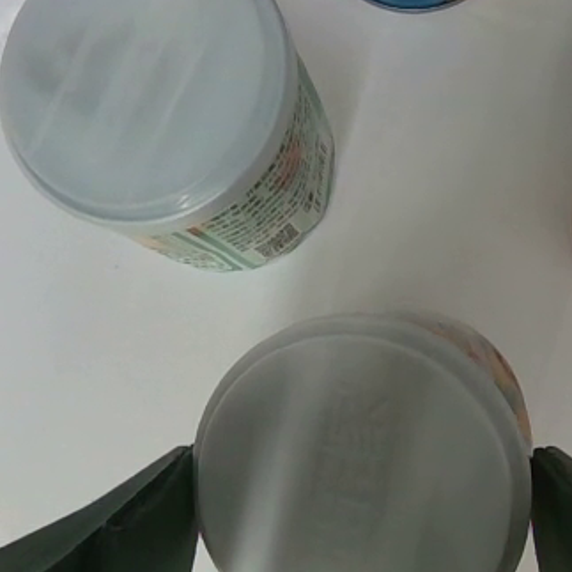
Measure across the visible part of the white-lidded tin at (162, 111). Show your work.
Real size ≈ 6.6 cm
Edges: (26, 173), (295, 51)
Apparent size = √((295 − 26)² + (173 − 51)²) = 295 px
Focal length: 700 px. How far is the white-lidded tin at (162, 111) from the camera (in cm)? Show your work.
Depth = focal length × real size ÷ apparent size = 700 × 6.6 ÷ 295 = 15.7 cm
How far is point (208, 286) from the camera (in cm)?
21.7
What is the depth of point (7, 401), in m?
0.223
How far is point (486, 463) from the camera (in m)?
0.113
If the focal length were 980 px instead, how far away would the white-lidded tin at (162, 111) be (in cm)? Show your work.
Depth = focal length × real size ÷ apparent size = 980 × 6.6 ÷ 295 = 21.9 cm
